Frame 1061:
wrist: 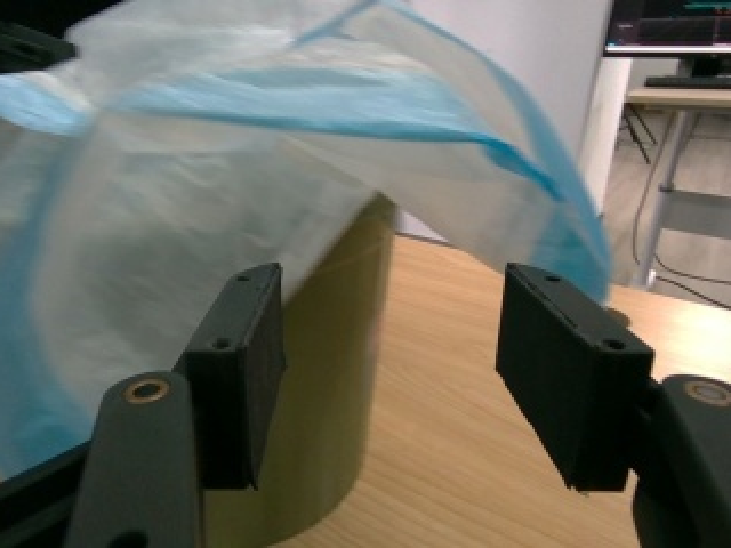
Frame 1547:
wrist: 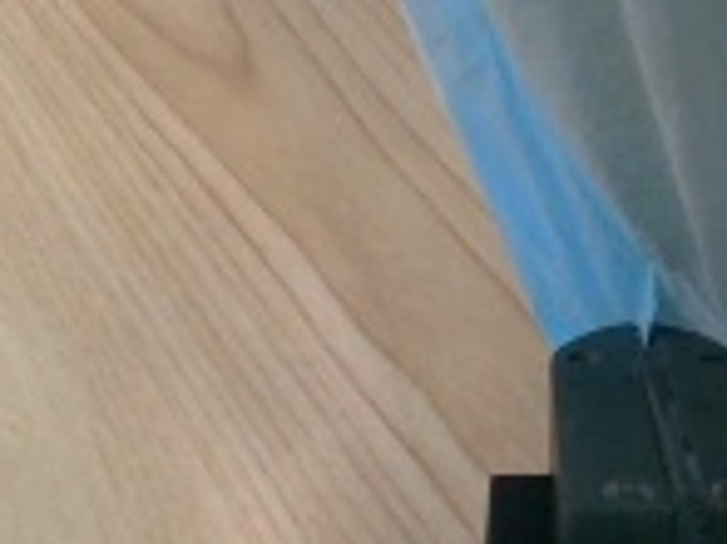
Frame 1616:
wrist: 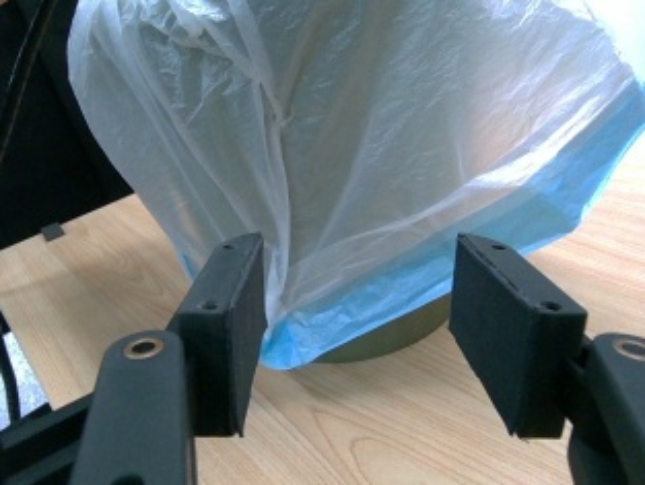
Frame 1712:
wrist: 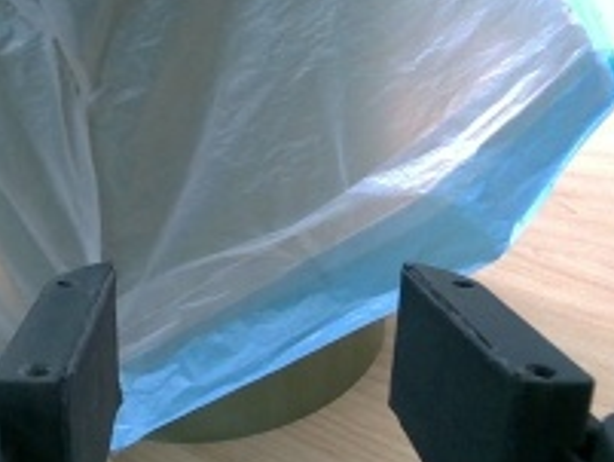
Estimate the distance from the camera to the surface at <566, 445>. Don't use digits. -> seven centimetres
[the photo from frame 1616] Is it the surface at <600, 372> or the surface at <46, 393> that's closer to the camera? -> the surface at <600, 372>
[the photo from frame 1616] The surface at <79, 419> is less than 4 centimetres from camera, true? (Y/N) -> N
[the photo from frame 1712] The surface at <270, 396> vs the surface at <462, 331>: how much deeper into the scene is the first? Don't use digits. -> seventeen centimetres
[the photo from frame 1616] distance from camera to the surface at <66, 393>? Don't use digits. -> twenty-eight centimetres
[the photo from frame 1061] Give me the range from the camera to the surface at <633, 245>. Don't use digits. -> two hundred twenty-two centimetres
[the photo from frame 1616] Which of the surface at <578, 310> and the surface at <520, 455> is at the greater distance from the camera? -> the surface at <520, 455>
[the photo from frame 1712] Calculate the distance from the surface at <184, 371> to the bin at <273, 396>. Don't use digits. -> seven centimetres
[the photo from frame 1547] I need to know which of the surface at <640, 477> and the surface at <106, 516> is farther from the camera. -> the surface at <106, 516>
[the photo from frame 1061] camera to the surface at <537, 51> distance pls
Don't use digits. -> one hundred sixty-seven centimetres
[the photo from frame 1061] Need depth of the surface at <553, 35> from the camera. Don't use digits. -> one hundred sixty-three centimetres
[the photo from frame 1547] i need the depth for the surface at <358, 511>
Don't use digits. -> thirteen centimetres
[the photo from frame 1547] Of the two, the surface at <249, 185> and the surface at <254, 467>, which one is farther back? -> the surface at <249, 185>
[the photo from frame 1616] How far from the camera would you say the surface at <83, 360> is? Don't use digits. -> thirty centimetres
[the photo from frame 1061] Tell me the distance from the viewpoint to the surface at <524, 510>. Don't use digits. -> thirty centimetres
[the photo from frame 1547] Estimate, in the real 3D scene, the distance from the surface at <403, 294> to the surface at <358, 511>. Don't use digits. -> three centimetres
